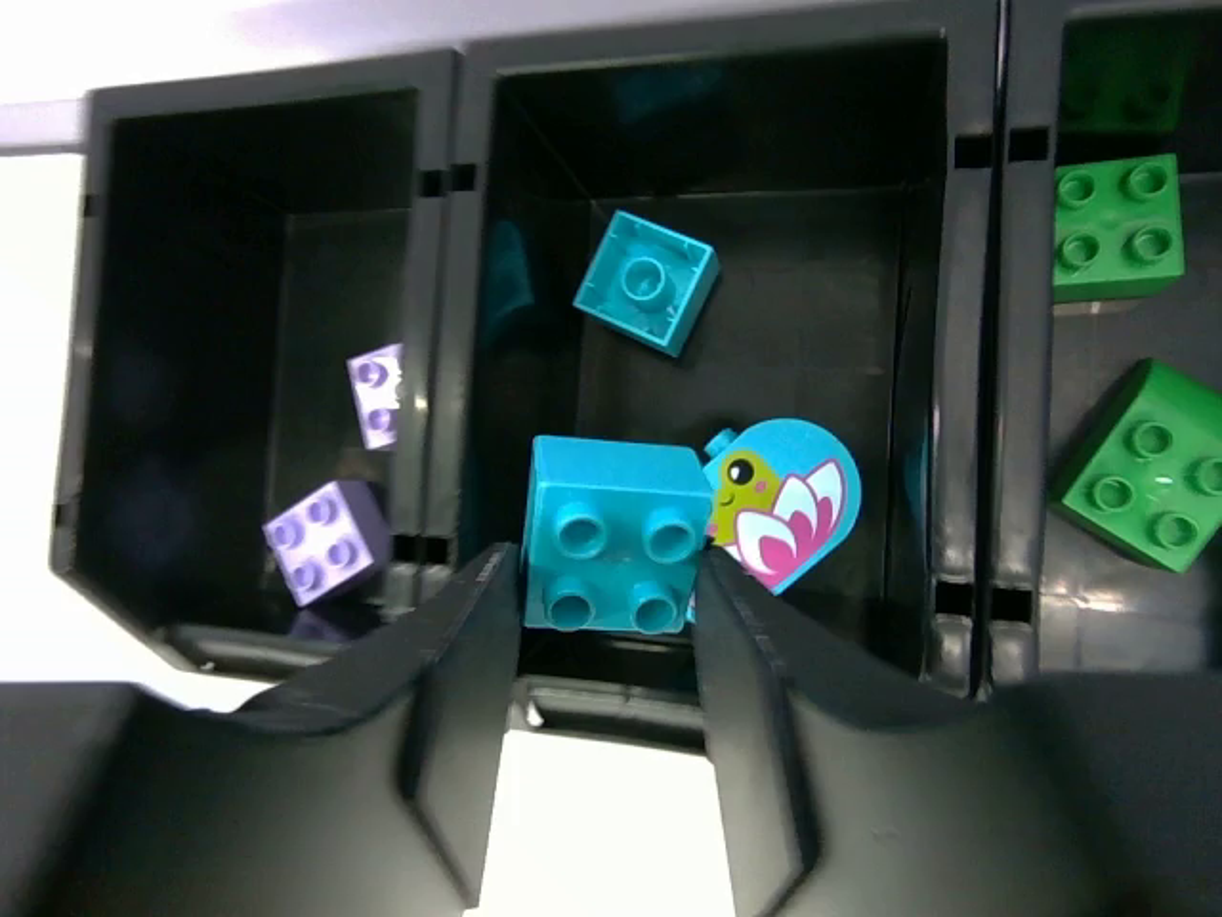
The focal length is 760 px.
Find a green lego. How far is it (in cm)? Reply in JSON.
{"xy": [1142, 482], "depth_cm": 18.7}
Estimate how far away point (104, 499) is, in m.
0.218
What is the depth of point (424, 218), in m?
0.181
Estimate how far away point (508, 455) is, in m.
0.197
